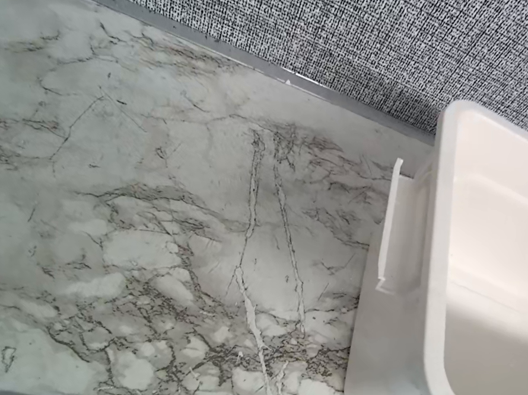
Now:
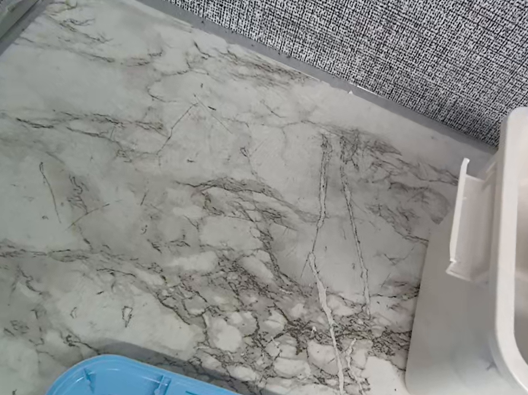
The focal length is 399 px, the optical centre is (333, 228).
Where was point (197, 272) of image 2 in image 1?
[99, 299]
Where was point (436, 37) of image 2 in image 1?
[377, 22]
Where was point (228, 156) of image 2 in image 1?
[140, 158]
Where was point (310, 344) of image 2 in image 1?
[235, 373]
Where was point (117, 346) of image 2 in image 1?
out of view
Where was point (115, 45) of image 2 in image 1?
out of view
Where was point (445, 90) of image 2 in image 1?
[390, 80]
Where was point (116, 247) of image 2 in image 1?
out of view
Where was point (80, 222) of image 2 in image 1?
out of view
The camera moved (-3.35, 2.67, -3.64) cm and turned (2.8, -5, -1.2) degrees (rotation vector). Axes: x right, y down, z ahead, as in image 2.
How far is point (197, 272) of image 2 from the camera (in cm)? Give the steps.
In image 1: (99, 299)
Lens distortion: small
Corrected for the turn = (99, 299) rotated by (-2.8, 5, 1.2) degrees = (140, 311)
Parallax in x = 140 - 197 = -57 px
Pixels from centre = 140 - 333 = -193 px
Depth = (focal length * move right - pixels from centre * move ahead) / parallax = (399 * (-3.35) - (-193) * (-3.64)) / (-57) = (-1336.65 - 702.52) / (-57) = -2039.17 / (-57) = 35.8 cm
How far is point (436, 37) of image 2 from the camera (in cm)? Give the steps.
In image 1: (377, 22)
Lens distortion: small, but non-square pixels can throw off triangulation
Depth by eye ~ 51.3 cm
